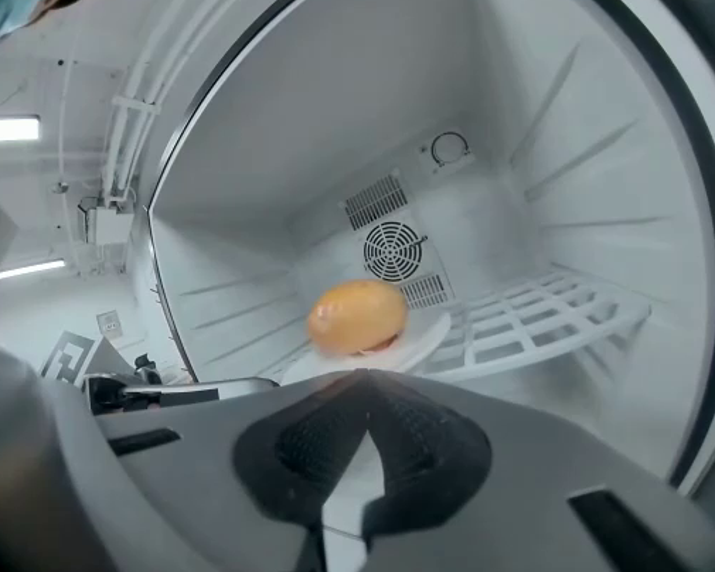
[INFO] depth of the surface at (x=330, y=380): 10 cm
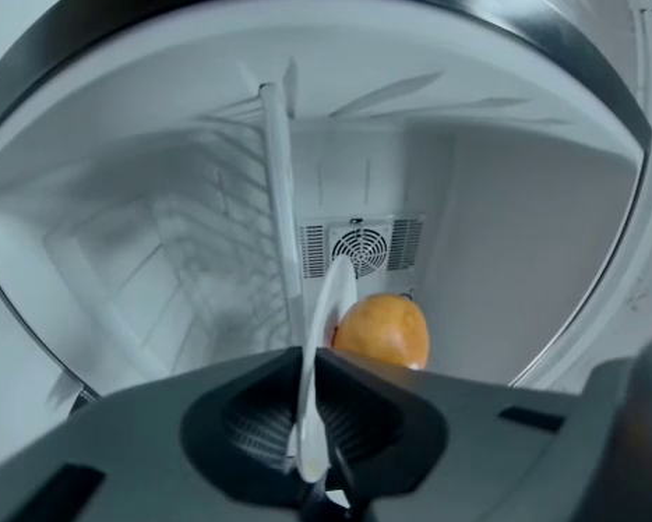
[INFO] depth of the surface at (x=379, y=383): 7 cm
